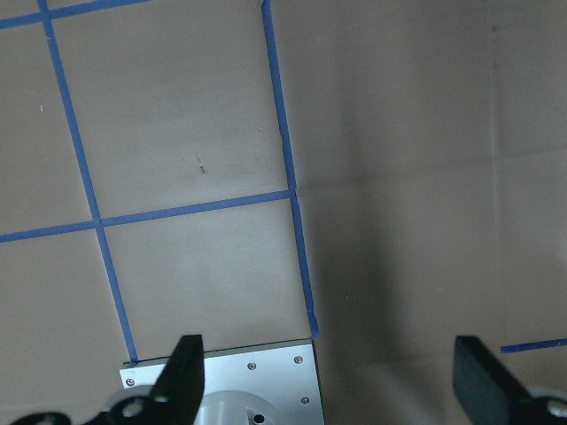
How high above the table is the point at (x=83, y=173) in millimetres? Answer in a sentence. The point at (x=83, y=173) is 0 millimetres above the table.
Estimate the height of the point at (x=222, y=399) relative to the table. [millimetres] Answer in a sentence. Relative to the table, the height of the point at (x=222, y=399) is 24 millimetres.
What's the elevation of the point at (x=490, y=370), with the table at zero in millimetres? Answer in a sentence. Measured up from the table, the point at (x=490, y=370) is at 378 millimetres.
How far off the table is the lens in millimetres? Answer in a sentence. The camera is 481 millimetres above the table.
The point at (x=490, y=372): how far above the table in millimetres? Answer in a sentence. The point at (x=490, y=372) is 379 millimetres above the table.
